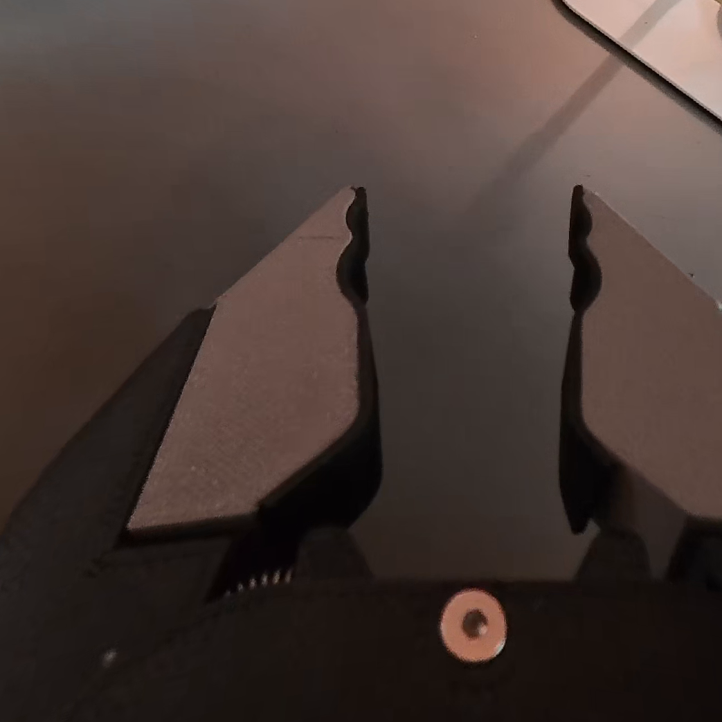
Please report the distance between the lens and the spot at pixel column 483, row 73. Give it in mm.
220 mm

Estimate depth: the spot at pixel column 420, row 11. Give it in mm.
232 mm

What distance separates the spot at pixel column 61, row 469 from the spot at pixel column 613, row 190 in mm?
198 mm

